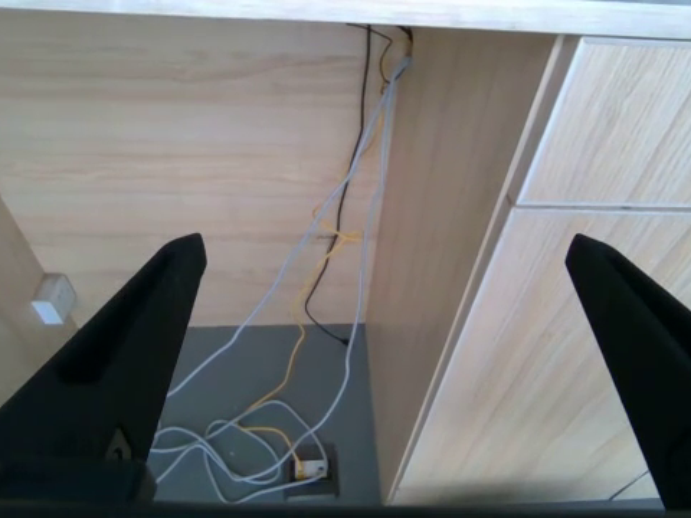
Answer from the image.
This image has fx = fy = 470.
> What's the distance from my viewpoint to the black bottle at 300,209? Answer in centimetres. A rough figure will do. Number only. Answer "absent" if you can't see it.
absent
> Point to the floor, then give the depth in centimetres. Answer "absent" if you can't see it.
284,417, 103 cm
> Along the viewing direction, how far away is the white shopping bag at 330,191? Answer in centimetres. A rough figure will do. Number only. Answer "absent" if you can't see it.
absent
